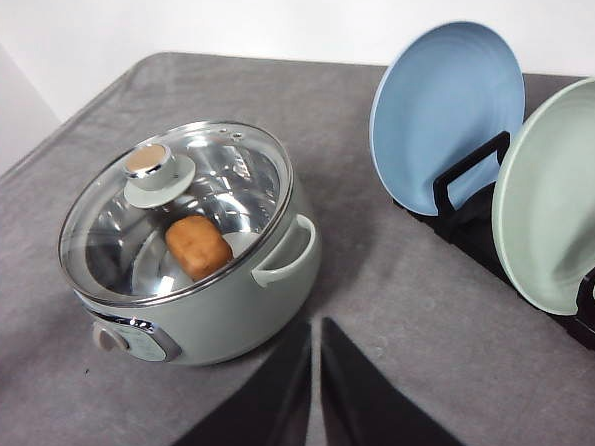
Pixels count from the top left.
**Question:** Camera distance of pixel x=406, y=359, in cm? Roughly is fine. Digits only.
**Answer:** 43

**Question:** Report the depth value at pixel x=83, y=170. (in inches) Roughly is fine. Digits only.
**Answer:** 31

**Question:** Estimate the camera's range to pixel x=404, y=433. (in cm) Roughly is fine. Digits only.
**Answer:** 7

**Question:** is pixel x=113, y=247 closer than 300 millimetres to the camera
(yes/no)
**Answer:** no

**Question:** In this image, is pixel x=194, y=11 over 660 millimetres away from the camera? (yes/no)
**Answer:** yes

